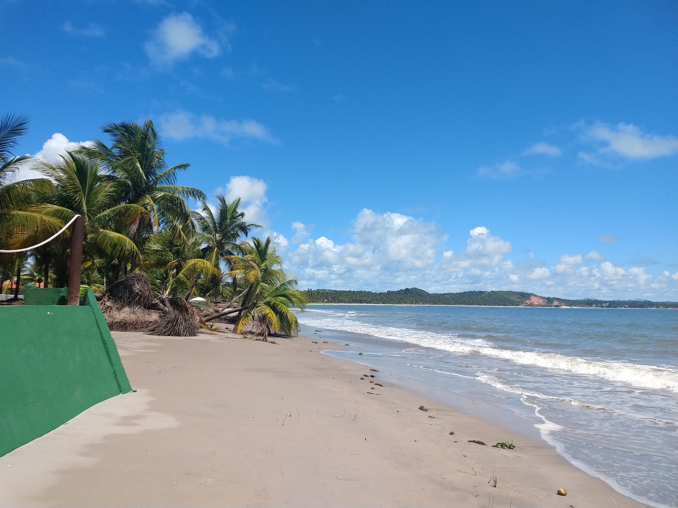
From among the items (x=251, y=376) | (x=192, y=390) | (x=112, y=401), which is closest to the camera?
(x=112, y=401)

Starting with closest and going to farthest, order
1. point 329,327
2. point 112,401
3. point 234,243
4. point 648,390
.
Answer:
point 112,401 < point 648,390 < point 234,243 < point 329,327

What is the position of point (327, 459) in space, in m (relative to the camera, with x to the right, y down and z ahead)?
(-0.13, 2.34, 4.94)

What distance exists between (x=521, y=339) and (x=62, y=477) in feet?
92.0

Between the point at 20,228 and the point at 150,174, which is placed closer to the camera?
the point at 20,228

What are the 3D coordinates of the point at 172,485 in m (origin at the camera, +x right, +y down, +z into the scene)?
(-1.44, 2.01, 3.77)

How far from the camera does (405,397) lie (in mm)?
9656

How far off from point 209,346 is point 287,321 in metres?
6.17

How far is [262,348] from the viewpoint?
51.5ft

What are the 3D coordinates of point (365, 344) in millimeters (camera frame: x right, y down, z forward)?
(1361, 4671, 22375)

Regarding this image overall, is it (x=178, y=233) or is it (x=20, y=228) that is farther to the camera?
(x=178, y=233)

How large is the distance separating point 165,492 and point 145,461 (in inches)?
25.5

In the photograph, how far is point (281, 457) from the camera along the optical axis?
480 centimetres

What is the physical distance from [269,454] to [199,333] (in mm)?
14861

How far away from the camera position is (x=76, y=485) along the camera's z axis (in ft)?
11.5

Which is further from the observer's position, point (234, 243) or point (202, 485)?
point (234, 243)

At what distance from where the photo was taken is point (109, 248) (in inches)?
648

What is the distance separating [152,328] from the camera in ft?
53.2

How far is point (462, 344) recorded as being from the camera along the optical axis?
2327 centimetres

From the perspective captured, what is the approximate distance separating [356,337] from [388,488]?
23047 millimetres

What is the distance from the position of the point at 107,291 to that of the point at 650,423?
1708 centimetres

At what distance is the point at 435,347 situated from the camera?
854 inches

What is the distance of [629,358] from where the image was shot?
19156mm
